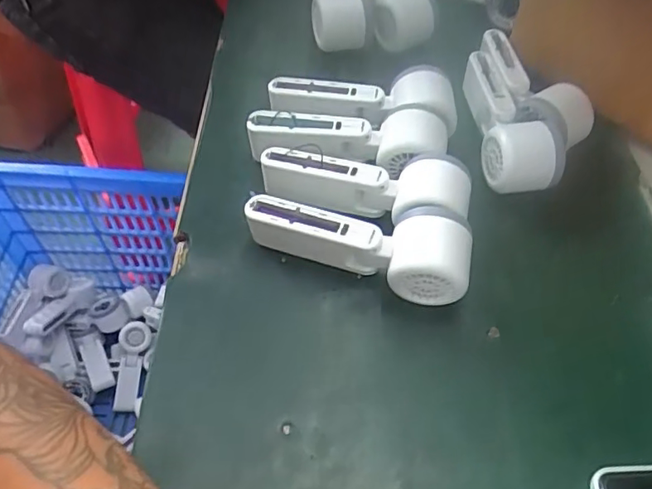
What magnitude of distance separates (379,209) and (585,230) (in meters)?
0.18

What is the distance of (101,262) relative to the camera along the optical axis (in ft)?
3.64

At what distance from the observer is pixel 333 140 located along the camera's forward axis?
0.46 m

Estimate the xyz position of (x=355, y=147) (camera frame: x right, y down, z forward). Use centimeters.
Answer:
(2.5, -8.1, 45.7)

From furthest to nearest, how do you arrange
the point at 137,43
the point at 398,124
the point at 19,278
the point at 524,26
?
the point at 19,278
the point at 137,43
the point at 524,26
the point at 398,124

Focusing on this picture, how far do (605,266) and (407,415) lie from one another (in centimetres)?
20.5

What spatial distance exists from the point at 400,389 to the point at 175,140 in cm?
105.7

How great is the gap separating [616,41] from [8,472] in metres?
0.54

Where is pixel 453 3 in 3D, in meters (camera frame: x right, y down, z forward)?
(0.141, -0.266, 0.599)

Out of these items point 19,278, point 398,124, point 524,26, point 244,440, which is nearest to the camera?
point 244,440

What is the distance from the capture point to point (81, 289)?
3.675 feet

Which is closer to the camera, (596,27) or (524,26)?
(596,27)

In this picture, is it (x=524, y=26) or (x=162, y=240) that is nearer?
(x=524, y=26)

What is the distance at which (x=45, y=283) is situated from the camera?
3.528 feet

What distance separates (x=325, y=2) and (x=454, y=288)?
1.105 feet

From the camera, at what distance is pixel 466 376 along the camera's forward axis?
380 mm

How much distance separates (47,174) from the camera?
3.024 feet

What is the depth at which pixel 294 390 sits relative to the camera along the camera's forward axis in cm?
36.7

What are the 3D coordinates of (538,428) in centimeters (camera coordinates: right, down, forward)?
(14.3, 12.3, 35.9)

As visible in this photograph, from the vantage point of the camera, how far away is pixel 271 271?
16.69 inches

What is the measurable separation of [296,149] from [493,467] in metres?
0.28

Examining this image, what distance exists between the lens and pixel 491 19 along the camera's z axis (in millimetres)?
634

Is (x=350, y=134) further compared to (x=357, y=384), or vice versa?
(x=350, y=134)
